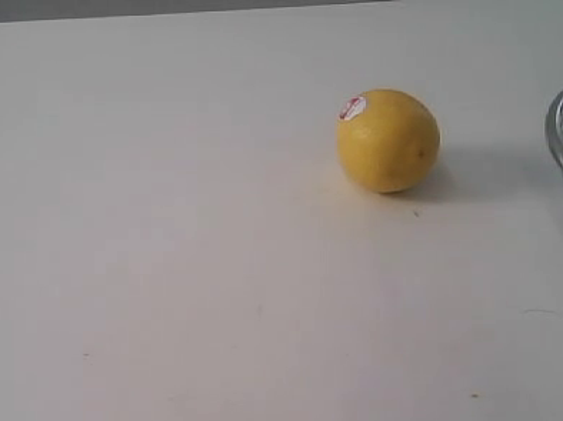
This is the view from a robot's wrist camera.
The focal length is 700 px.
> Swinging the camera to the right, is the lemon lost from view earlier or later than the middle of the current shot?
Later.
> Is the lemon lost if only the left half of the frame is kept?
Yes.
